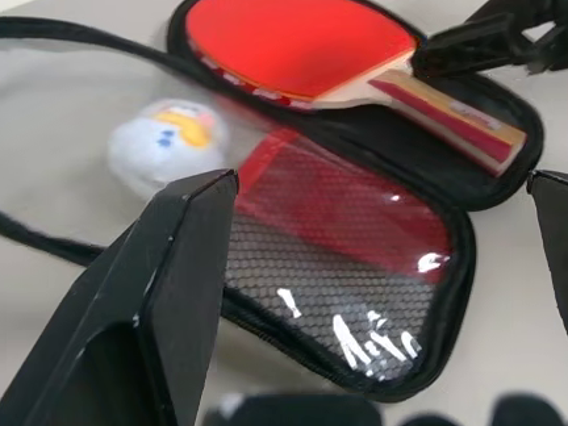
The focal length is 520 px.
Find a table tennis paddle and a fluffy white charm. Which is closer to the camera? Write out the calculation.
Table tennis paddle: pixel (356, 67), depth ≈ 34.8 cm
Fluffy white charm: pixel (178, 140), depth ≈ 25.2 cm
Depths: 25.2 < 34.8
Answer: fluffy white charm
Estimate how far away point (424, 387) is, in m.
0.20
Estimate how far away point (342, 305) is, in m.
0.22
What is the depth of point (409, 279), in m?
0.24
